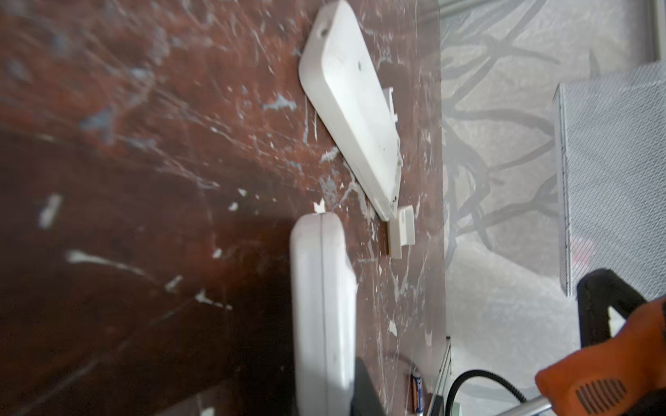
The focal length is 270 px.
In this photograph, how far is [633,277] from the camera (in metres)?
0.475

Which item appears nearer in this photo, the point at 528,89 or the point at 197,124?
the point at 197,124

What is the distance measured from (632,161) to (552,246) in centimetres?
18.3

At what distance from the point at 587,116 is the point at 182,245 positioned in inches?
27.29

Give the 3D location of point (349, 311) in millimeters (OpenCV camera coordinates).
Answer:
(4, 24, 68)

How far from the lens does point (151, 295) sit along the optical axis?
0.207 feet

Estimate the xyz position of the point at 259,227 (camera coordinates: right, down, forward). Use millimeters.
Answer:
(-26, 6, 97)

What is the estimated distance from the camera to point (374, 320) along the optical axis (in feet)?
0.642

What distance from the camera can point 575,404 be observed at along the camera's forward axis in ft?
0.340

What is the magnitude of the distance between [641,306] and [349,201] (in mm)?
136

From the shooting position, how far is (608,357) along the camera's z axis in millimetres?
104

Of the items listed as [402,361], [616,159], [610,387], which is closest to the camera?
[610,387]

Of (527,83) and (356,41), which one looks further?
(527,83)

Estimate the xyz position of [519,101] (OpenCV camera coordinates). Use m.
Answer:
(0.400, -0.213, 0.599)

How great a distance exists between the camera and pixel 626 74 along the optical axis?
1.533 ft

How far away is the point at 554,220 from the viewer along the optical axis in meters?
0.555

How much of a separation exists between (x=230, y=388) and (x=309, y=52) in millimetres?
125

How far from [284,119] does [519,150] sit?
64.1 centimetres

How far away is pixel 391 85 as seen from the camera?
260 millimetres

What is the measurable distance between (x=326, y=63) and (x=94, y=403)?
123 mm

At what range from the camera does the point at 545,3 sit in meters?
0.590

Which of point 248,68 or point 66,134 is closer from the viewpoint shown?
point 66,134

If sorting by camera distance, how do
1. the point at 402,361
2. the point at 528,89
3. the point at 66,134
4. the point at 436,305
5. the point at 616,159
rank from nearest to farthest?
the point at 66,134, the point at 402,361, the point at 436,305, the point at 616,159, the point at 528,89
